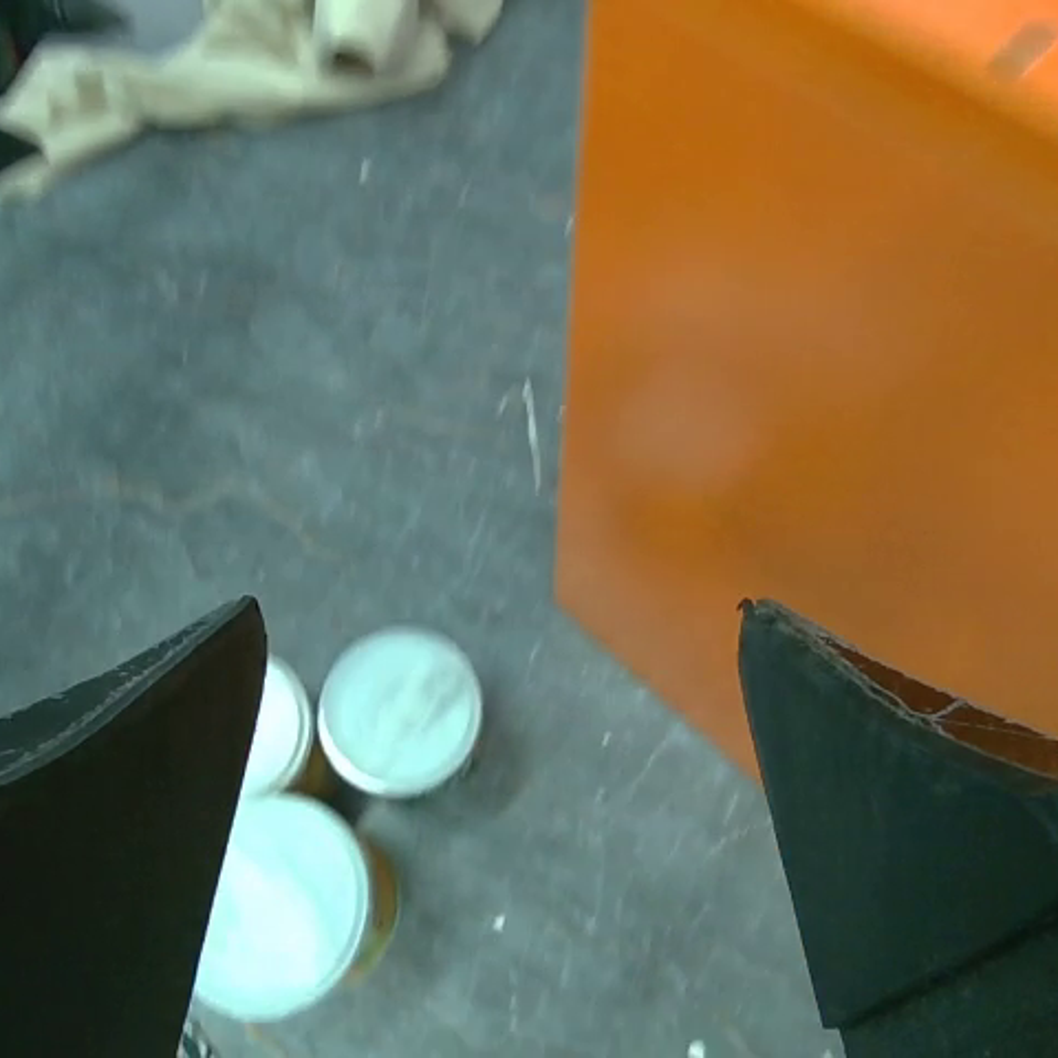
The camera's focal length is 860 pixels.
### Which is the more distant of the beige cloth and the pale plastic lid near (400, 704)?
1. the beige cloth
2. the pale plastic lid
1

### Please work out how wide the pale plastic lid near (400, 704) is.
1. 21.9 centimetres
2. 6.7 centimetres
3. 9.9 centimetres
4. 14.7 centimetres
2

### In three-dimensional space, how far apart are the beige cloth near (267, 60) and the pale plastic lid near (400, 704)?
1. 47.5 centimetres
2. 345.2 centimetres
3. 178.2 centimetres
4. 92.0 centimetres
1

